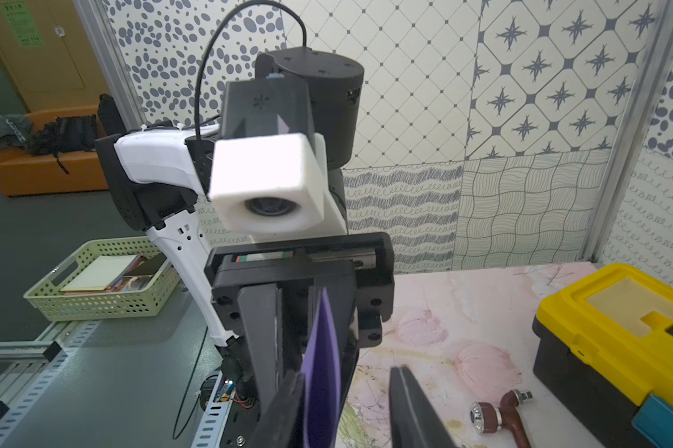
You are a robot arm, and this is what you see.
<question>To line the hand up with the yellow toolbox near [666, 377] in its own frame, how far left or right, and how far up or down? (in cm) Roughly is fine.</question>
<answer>36 centimetres right, 22 centimetres down</answer>
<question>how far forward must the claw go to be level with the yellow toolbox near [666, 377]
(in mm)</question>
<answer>167 millimetres</answer>
